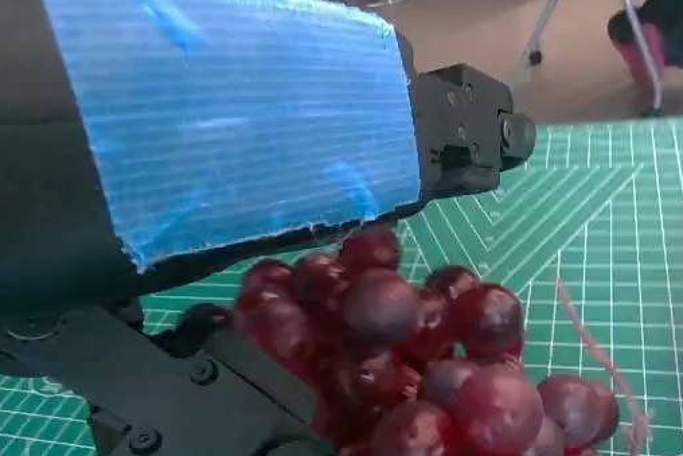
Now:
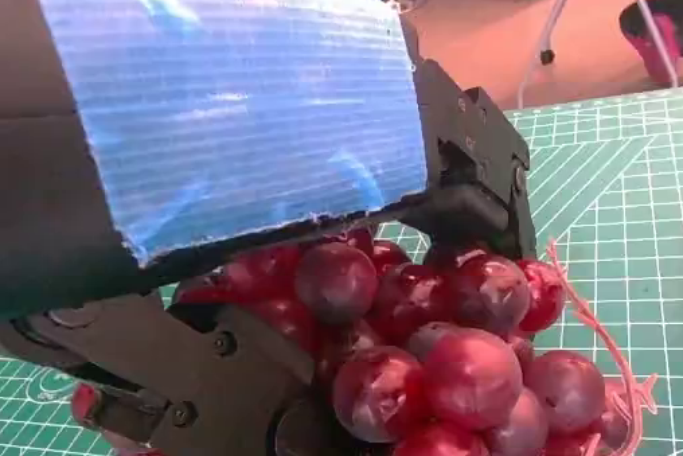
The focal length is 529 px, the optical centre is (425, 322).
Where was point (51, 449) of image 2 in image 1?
[59, 442]
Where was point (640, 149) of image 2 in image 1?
[627, 178]
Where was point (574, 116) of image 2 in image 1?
[567, 139]
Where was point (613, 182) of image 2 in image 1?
[602, 209]
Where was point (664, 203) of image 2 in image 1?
[648, 232]
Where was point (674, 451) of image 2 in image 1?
out of view
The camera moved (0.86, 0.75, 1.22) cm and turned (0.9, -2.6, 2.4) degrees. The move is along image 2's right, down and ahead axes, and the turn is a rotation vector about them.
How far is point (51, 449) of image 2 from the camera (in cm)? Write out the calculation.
In image 1: (59, 442)
Lens distortion: small
Without the rotation = (59, 442) rotated by (-0.9, 2.6, -2.4) degrees = (97, 461)
Shift in x = 97 - 51 = 46 px
Pixels from centre = 97 - 425 = -328 px
Depth = (focal length · move right - pixels from centre · move ahead) / shift = (529 · 0.86 - (-328) · 1.22) / 46 = (454.94 - (-400.16)) / 46 = 855.1 / 46 = 18.6 cm
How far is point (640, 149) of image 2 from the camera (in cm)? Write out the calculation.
In image 1: (627, 178)
Lens distortion: small
Without the rotation = (627, 178) rotated by (-0.9, 2.6, -2.4) degrees = (648, 175)
Shift in y = 175 - 149 = 26 px
Pixels from centre = 175 - 322 = -147 px
Depth = (focal length · move down - pixels from centre · move ahead) / shift = (529 · 0.75 - (-147) · 1.22) / 26 = (396.75 - (-179.34)) / 26 = 576.09 / 26 = 22.2 cm
